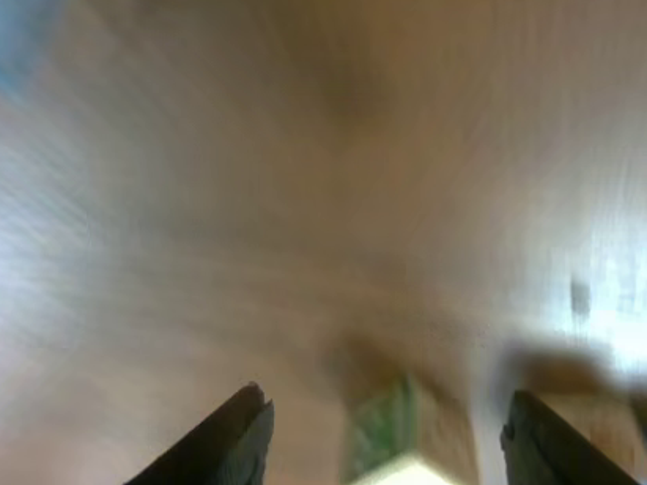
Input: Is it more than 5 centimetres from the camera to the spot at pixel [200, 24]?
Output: Yes.
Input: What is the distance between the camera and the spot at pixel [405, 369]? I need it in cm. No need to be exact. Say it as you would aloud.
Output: Sixteen centimetres.
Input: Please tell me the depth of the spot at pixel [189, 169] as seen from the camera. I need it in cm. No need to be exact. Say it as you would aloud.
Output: Thirteen centimetres.
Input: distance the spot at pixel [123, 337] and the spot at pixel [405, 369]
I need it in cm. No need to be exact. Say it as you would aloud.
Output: Nine centimetres.
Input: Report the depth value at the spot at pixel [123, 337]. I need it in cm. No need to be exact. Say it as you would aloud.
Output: Sixteen centimetres.
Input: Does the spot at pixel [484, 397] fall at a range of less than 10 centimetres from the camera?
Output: No.
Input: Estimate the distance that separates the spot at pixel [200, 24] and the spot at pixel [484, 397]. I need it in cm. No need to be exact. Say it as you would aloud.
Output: Thirteen centimetres.
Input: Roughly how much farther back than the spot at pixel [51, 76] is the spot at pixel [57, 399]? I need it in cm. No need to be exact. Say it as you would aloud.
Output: Seven centimetres.
